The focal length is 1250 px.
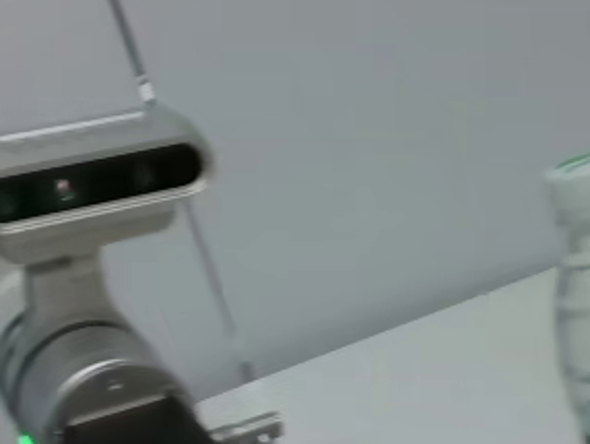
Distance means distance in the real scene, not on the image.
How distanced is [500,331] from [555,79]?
0.20 m

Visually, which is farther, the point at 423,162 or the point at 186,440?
the point at 423,162

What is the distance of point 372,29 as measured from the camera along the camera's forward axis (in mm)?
888

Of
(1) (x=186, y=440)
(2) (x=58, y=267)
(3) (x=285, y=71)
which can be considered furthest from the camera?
(3) (x=285, y=71)

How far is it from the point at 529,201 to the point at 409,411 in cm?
24.6

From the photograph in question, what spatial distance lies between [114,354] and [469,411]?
339 millimetres

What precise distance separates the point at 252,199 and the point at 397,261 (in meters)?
0.12

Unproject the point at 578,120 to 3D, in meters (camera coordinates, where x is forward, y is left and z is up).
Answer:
(0.922, -0.212, 0.076)

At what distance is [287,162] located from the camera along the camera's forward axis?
899 millimetres

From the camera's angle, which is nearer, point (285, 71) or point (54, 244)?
point (54, 244)

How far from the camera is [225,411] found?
0.85 m

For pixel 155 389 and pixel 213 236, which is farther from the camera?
pixel 213 236

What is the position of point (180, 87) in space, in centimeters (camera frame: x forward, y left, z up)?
(87.8, 8.0, 9.4)

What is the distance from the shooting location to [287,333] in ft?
3.03

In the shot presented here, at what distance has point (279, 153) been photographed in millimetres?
897

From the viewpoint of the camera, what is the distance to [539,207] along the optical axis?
93.1 cm

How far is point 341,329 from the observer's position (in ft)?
3.04

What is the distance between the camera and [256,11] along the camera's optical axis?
0.88m

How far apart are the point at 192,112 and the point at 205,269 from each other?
0.11 metres

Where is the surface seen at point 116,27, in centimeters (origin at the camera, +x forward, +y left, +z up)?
(86.5, 12.2, 13.3)

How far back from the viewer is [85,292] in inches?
18.15

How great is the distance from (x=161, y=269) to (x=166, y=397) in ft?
1.64

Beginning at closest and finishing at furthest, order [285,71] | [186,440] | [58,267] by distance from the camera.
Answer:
1. [186,440]
2. [58,267]
3. [285,71]
